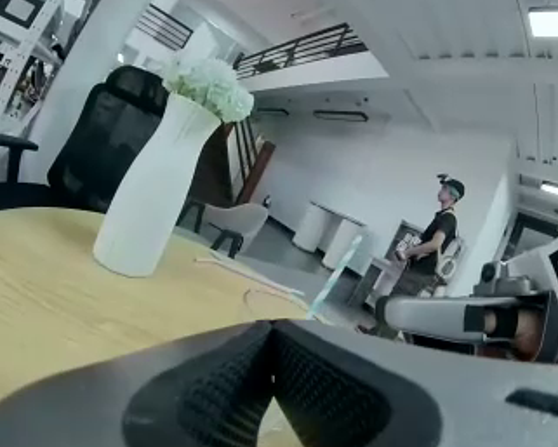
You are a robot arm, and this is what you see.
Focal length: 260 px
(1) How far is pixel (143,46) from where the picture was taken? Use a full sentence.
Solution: Measured from the camera, pixel (143,46) is 5.20 m away.
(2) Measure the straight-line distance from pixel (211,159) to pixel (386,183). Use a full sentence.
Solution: Taking depth into account, pixel (211,159) and pixel (386,183) are 3.01 m apart.
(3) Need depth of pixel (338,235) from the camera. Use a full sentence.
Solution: Relative to the camera, pixel (338,235) sits at a depth of 3.64 m.
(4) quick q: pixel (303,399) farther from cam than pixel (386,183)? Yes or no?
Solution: No
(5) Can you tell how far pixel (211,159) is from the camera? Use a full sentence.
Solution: The camera sees pixel (211,159) at a depth of 4.56 m.
